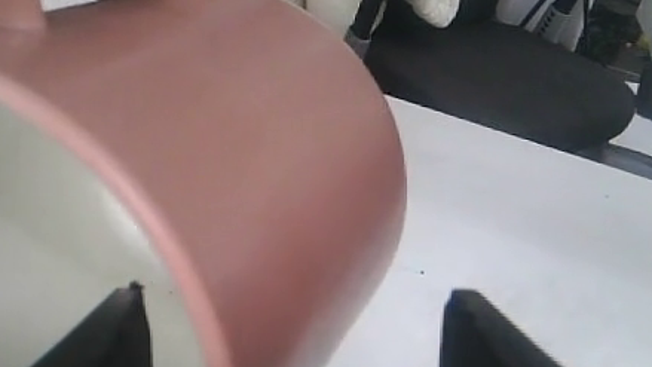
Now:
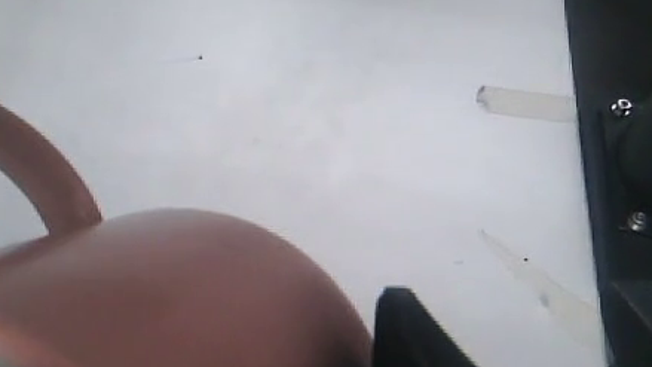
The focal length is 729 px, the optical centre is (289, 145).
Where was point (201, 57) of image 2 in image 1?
[423, 272]
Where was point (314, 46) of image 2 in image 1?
[527, 285]
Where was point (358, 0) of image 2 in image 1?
[568, 256]
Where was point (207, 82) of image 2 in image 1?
[429, 292]
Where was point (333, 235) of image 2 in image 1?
out of view
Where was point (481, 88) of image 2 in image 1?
out of view
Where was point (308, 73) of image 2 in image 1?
[521, 307]
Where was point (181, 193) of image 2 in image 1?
out of view
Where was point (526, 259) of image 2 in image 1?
out of view
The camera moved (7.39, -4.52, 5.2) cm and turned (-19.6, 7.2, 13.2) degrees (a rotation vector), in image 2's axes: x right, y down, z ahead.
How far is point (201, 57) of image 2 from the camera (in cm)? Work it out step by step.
Match in image 1: (423, 272)
Lens distortion: small
Corrected for the turn = (423, 272) rotated by (19.6, -7.2, -13.2) degrees = (327, -1)
Shift in x = 327 - 201 = 126 px
Pixels from centre = 327 - 289 = 38 px
Depth = (focal length × move right - pixels from centre × move ahead) / shift = (729 × 7.39 - 38 × 5.2) / 126 = (5387.31 - 197.6) / 126 = 5189.71 / 126 = 41.2 cm
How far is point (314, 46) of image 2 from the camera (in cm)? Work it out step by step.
Match in image 1: (527, 285)
Lens distortion: small
Corrected for the turn = (527, 285) rotated by (19.6, -7.2, -13.2) degrees = (426, -12)
Shift in x = 426 - 314 = 112 px
Pixels from centre = 426 - 289 = 137 px
Depth = (focal length × move right - pixels from centre × move ahead) / shift = (729 × 7.39 - 137 × 5.2) / 112 = (5387.31 - 712.4) / 112 = 4674.91 / 112 = 41.7 cm
